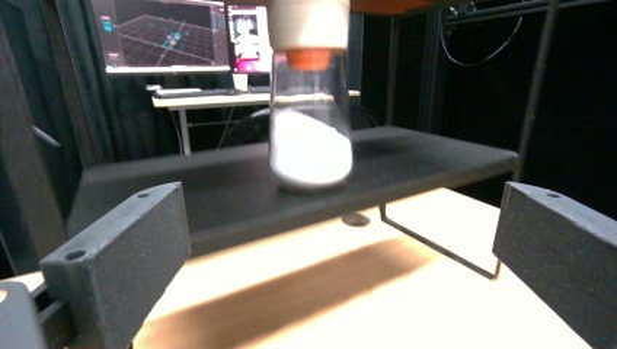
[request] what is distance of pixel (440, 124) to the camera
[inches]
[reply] 53.3 inches
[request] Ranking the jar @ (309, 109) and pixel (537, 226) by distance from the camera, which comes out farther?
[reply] the jar @ (309, 109)
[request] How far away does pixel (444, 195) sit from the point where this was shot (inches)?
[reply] 26.7 inches
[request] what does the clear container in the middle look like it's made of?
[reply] It looks like clear glass or plastic.
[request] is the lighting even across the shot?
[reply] No, the tabletop under the shelf is very bright while the background is mostly dark.
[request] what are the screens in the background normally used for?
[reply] They're normally used to display output from a computer.
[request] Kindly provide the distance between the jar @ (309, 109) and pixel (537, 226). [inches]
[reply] 6.3 inches
